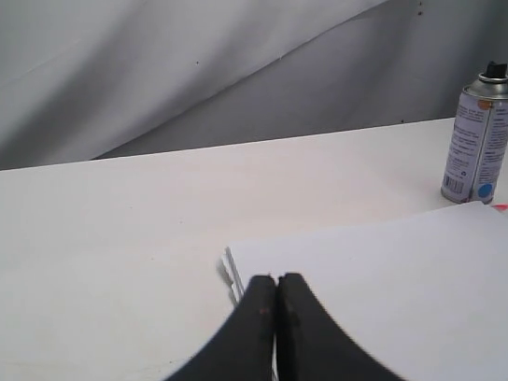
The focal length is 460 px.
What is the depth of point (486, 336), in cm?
37.1
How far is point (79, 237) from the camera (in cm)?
50.3
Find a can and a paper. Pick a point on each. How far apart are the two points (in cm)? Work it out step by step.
Can: at (480, 137), depth ≈ 52.6 cm
Paper: at (415, 290), depth ≈ 42.0 cm
Offset across the image ≈ 18.7 cm
Depth offset = 52.6 - 42.0 = 10.6 cm
Total distance = √(offset across the image² + depth offset²) = √(18.7² + 10.6²) = 21.5 cm
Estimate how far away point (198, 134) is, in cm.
102.1
